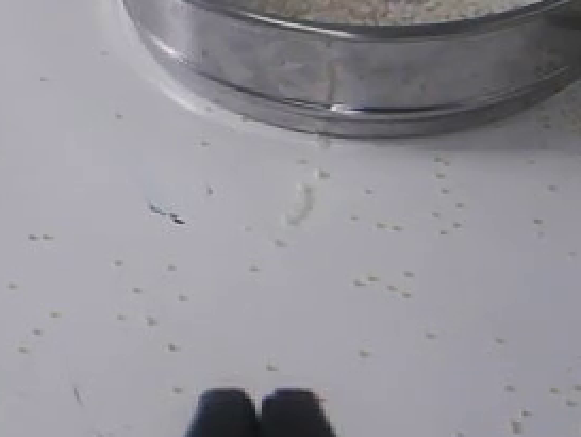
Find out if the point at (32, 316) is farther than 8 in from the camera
yes

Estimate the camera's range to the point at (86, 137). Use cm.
36

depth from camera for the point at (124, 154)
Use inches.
14

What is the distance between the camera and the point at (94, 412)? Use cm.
28

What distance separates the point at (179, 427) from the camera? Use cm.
27

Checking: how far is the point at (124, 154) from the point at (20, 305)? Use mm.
71

